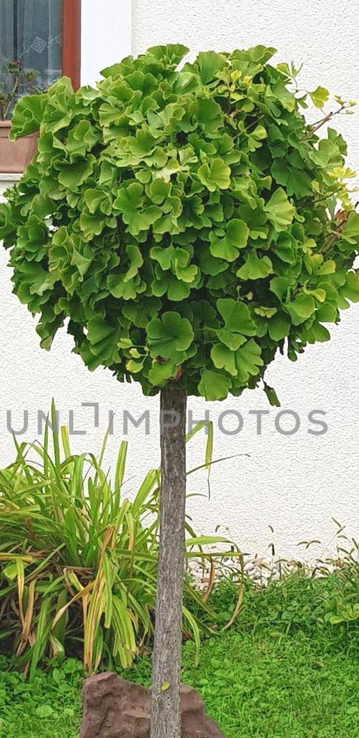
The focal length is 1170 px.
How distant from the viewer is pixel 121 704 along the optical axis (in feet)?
9.95

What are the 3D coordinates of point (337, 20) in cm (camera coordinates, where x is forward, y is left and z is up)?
(487, -65, 143)

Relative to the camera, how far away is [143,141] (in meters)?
2.47

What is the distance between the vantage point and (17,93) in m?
5.12

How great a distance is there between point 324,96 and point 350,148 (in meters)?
2.35

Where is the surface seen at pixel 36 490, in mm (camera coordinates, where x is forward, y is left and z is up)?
(4376, 538, -459)

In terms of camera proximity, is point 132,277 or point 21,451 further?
point 21,451

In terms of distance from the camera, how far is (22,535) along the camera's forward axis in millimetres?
4310

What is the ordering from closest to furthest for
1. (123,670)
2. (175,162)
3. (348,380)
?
(175,162), (123,670), (348,380)

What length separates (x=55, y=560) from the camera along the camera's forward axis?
14.0 ft

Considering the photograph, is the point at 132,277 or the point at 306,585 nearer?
the point at 132,277

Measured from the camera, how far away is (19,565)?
160 inches

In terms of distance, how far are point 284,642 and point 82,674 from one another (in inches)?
32.4

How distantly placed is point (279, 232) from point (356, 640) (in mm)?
2334

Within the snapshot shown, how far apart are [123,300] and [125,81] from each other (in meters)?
0.48

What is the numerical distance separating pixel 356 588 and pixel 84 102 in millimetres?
2722

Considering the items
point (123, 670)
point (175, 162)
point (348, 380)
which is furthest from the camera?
point (348, 380)

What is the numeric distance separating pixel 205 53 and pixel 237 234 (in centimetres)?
42

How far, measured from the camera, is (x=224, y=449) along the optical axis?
497 cm

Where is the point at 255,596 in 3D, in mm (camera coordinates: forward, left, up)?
(4735, -310, -930)

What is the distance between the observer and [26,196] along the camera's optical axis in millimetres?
2767

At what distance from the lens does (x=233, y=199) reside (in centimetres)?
251

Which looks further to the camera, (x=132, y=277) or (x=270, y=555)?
(x=270, y=555)
